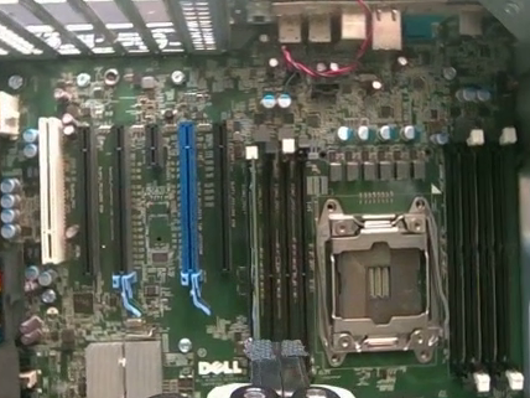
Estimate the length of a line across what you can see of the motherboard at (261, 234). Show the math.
True size ≈ 31.4 cm
Edge pixels: (15, 243), (511, 226)
Size in pixels = √((511 - 15)² + (243 - 226)²) = 496 px
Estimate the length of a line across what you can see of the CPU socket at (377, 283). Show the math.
True size ≈ 8.6 cm
Edge pixels: (375, 214), (380, 352)
Size in pixels = √((380 - 375)² + (352 - 214)²) = 138 px
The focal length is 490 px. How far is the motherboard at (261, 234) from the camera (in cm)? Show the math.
Depth = focal length × true size / size in pixels = 490 × 31.4 / 496 = 31.0 cm
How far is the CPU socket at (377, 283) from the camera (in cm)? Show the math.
Depth = focal length × true size / size in pixels = 490 × 8.6 / 138 = 30.5 cm
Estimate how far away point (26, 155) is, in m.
0.296
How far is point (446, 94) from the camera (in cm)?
31.2
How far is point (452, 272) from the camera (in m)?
0.308
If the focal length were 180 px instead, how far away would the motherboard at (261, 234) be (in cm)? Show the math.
Depth = focal length × true size / size in pixels = 180 × 31.4 / 496 = 11.4 cm
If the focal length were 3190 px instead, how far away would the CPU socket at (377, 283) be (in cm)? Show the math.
Depth = focal length × true size / size in pixels = 3190 × 8.6 / 138 = 198.8 cm
